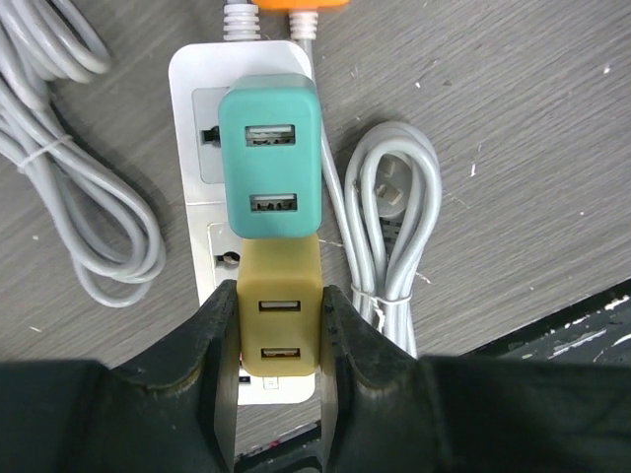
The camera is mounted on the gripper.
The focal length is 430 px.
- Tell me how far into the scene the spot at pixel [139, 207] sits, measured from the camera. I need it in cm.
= 22.5
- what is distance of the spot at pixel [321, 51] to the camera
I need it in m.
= 0.216
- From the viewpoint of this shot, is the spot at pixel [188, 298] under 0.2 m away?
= No.
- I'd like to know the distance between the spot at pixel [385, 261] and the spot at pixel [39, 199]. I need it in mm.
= 203
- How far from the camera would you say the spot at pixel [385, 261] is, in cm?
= 23.5
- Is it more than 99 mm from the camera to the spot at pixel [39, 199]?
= Yes.
